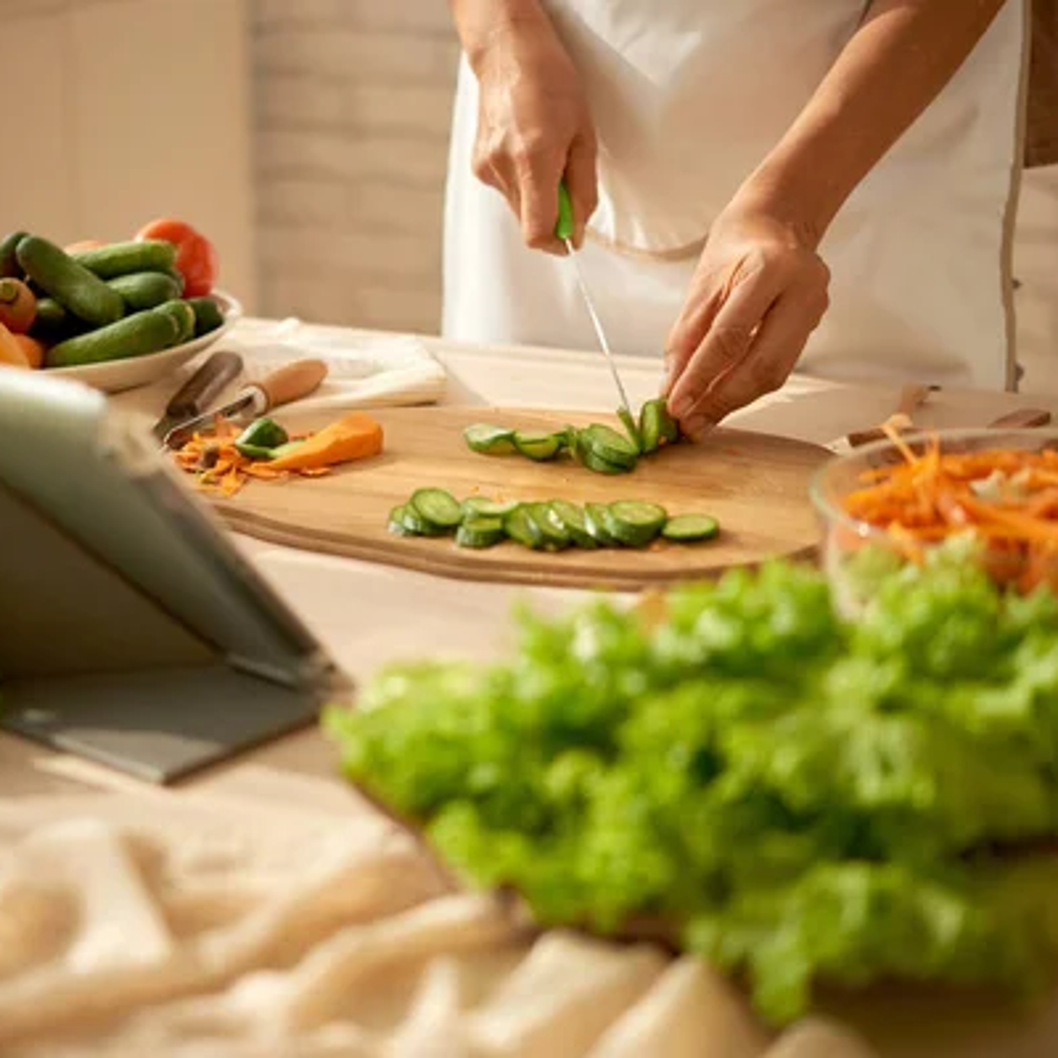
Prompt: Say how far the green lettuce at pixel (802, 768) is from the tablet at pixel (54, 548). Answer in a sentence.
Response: The distance from the green lettuce at pixel (802, 768) to the tablet at pixel (54, 548) is 0.3 metres.

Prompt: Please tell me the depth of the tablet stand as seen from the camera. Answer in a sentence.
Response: The image puts the tablet stand at a depth of 1.0 metres.

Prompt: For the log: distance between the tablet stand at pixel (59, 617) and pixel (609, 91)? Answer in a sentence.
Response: Measured in 3D, the distance from the tablet stand at pixel (59, 617) to pixel (609, 91) is 0.7 metres.

